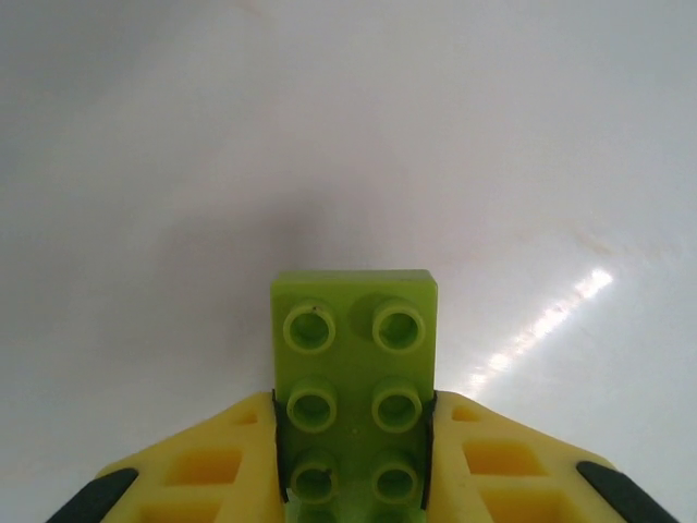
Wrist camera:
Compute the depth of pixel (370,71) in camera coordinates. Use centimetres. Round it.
Approximately 12 centimeters.

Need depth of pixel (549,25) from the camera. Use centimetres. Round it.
It's 12 centimeters away.

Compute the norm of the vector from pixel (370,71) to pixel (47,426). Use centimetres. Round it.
I'd say 14 centimeters.

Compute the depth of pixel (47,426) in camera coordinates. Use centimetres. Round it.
It's roughly 12 centimeters from the lens.

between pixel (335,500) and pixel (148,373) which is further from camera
pixel (148,373)

